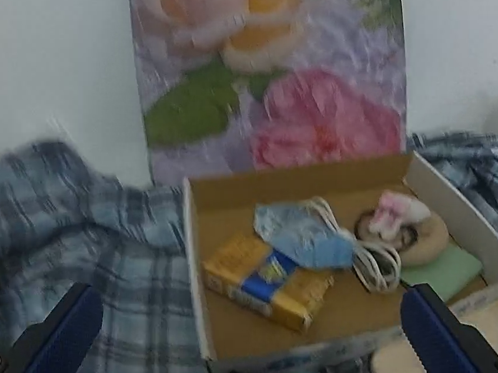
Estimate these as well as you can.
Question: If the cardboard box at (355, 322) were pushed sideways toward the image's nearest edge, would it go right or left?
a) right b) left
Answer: a)

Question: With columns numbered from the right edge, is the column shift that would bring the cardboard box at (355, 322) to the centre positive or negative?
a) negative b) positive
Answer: b)

